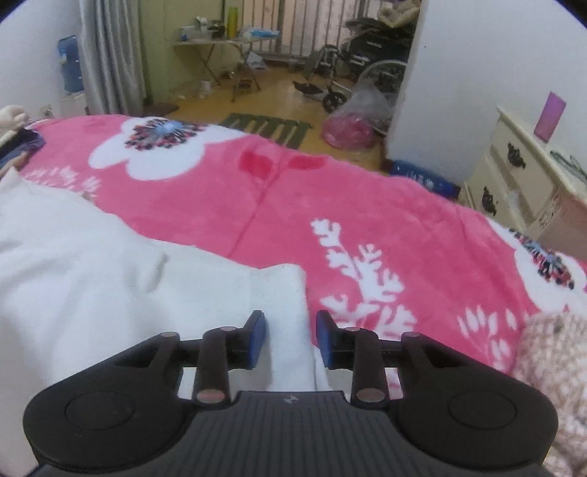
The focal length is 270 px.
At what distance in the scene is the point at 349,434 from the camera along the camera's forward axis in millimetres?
44

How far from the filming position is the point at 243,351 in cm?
9.2

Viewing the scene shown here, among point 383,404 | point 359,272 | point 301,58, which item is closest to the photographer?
point 383,404

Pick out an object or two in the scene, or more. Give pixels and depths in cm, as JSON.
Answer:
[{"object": "garment", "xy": [146, 286], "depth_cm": 15.9}]

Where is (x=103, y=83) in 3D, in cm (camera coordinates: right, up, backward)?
(-107.6, 95.9, -104.3)

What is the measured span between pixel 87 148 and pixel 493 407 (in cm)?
48.8

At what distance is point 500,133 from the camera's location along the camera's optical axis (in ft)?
2.129

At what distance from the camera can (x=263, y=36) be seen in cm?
138.9

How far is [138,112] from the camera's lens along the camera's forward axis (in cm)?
139.1

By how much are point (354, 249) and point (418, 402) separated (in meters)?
0.183

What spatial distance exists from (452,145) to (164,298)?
1.191 m

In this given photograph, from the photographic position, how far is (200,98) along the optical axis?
5.463 ft

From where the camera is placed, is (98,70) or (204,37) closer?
(98,70)

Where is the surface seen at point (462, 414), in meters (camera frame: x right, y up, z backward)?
(0.038, -0.037, -0.044)

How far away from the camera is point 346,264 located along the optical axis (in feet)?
0.710

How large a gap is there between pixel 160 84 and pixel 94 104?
0.519 m

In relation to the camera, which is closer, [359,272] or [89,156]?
[359,272]

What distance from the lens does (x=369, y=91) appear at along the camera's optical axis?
3.892 feet
